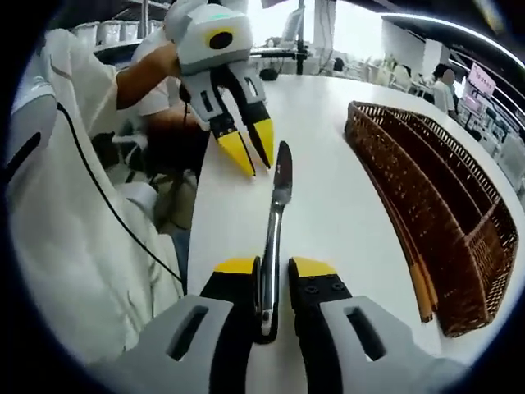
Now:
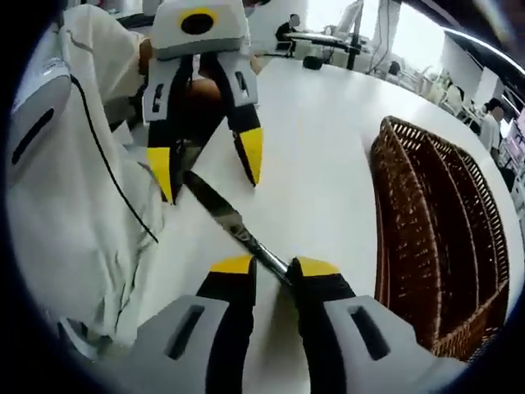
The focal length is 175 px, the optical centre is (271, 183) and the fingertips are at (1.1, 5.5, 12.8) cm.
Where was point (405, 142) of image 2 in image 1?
[371, 119]
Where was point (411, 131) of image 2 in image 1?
[373, 110]
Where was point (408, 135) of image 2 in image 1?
[371, 113]
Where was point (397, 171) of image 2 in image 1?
[373, 139]
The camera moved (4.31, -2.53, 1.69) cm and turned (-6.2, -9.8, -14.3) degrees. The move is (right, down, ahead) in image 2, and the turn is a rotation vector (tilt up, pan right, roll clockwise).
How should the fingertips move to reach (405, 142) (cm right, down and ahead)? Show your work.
Same point in image 1: (371, 119)
Lens distortion: too large to triangulate
Estimated depth ≈ 19.5 cm
Right of the camera ≈ 19.7 cm
Down from the camera ≈ -6.0 cm
Offset = (right, down, depth) − fingertips = (19.7, -6.0, 19.5) − (1.1, 5.5, 12.8) = (18.6, -11.5, 6.7) cm
Between the fingers? no
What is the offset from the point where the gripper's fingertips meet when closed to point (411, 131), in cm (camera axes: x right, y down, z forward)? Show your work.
Same point in image 1: (373, 110)
Lens distortion: too large to triangulate
Estimated depth ≈ 18.1 cm
Right of the camera ≈ 19.9 cm
Down from the camera ≈ -7.3 cm
Offset = (right, down, depth) − fingertips = (19.9, -7.3, 18.1) − (1.1, 5.5, 12.8) = (18.8, -12.8, 5.3) cm
Between the fingers? no
